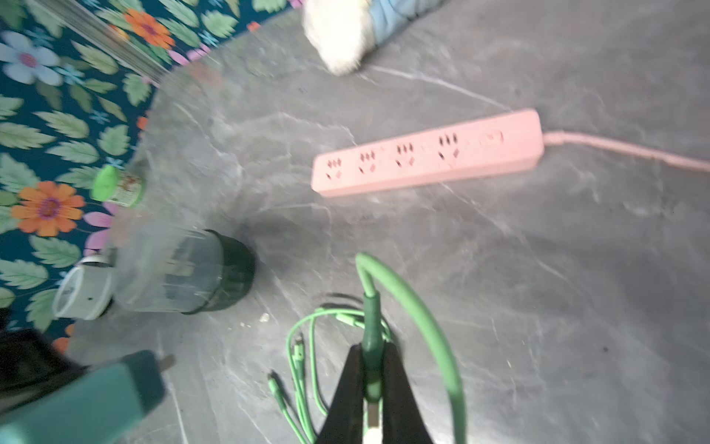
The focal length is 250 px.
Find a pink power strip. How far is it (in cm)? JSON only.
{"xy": [496, 145], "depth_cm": 20.1}
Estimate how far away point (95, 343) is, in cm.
42.8
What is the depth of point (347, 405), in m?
0.065
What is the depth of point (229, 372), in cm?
29.5
